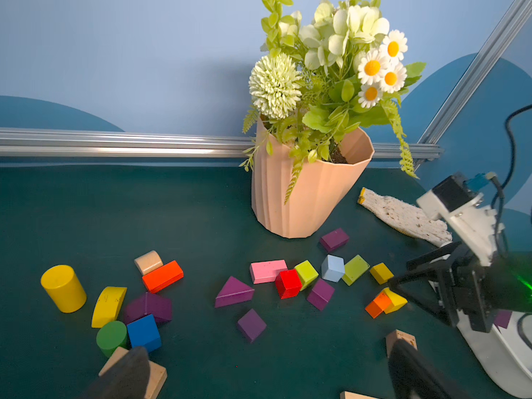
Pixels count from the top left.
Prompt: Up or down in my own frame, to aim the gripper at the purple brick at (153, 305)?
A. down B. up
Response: A

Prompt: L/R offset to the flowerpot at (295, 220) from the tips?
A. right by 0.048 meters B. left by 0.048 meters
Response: A

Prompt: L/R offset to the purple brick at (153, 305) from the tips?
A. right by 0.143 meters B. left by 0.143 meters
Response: B

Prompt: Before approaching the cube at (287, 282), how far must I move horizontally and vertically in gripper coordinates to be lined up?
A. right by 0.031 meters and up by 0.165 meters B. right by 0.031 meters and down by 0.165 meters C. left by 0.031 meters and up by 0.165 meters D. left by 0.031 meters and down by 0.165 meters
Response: B

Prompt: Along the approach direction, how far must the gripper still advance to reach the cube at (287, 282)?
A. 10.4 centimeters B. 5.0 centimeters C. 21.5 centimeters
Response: C

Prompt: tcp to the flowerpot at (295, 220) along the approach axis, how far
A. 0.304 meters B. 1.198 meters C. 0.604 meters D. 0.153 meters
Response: A

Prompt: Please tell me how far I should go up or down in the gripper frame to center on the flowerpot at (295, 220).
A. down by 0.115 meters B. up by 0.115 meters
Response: A

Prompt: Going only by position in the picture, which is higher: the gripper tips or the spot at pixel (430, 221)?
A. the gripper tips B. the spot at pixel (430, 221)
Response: B

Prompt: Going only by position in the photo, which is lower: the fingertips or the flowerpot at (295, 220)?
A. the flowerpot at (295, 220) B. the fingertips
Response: B

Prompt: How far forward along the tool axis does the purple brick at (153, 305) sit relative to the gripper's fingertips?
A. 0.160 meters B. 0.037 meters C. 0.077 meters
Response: A

